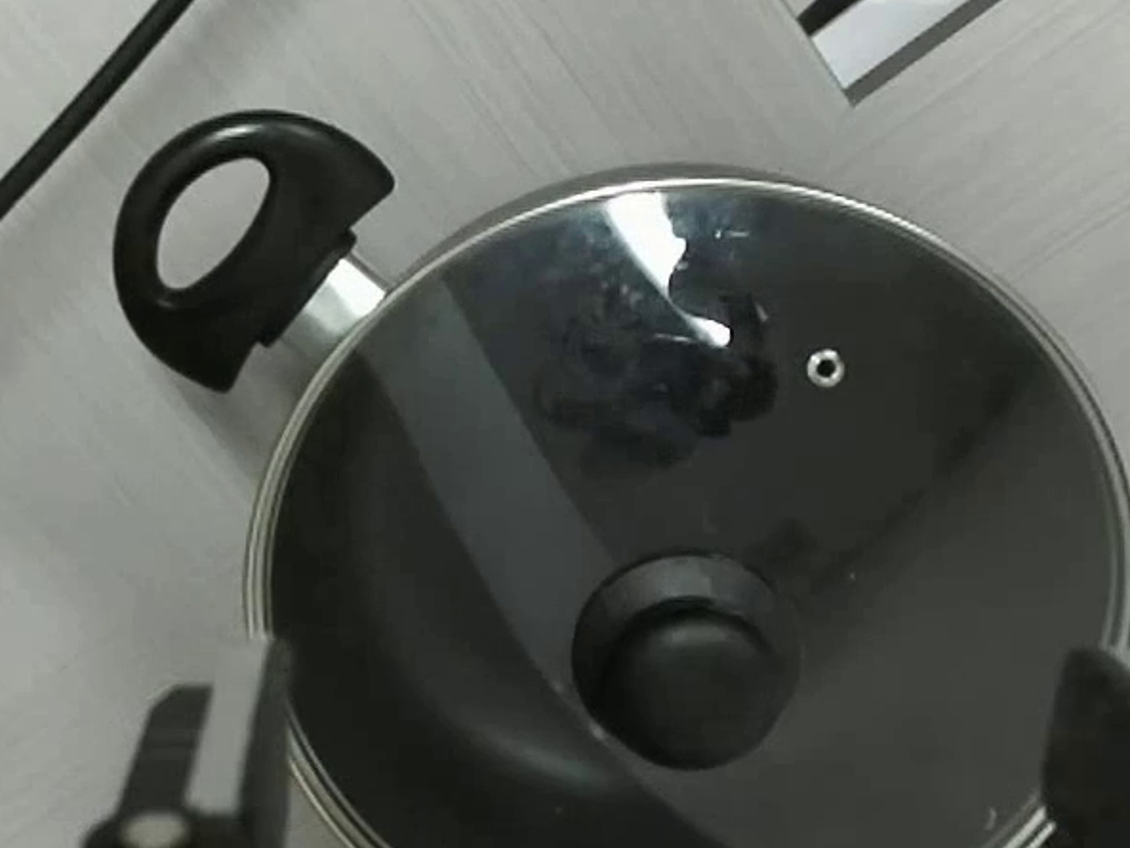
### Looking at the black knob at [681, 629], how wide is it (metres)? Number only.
0.056

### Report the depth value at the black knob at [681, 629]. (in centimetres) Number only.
35.6

